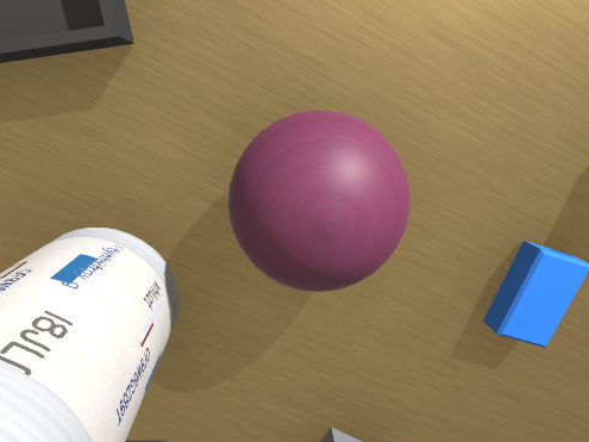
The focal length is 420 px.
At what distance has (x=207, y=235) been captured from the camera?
18.5cm

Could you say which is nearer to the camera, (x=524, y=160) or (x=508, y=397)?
(x=524, y=160)

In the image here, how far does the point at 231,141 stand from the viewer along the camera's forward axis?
176 millimetres

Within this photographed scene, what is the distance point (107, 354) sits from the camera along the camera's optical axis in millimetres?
117

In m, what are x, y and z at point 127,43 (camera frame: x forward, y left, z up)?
(0.161, 0.064, 0.068)

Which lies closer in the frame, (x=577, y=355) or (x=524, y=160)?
(x=524, y=160)

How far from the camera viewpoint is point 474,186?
0.188 m

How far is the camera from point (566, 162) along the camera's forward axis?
0.187 m

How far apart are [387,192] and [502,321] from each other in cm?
10.7

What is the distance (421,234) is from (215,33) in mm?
121

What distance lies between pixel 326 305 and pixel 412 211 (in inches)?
2.31

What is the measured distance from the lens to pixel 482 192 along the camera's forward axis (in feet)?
0.619

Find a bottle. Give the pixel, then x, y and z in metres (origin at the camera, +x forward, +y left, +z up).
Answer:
(30, 381), at (0.090, 0.059, -0.036)

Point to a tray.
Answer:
(5, 7)

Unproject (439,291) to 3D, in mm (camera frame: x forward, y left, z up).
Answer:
(200, -69, -34)

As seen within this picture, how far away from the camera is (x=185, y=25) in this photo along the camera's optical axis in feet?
0.535

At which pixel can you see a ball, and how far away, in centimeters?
(319,200), 12.0 centimeters

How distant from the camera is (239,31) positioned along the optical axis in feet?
0.542

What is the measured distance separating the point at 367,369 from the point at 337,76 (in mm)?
139
